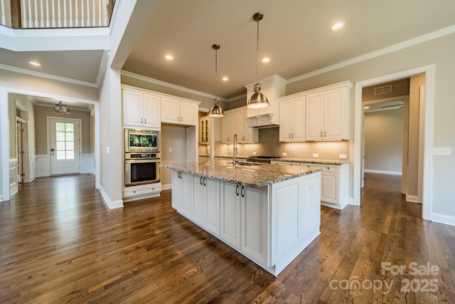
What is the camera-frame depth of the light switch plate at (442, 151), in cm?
280.0
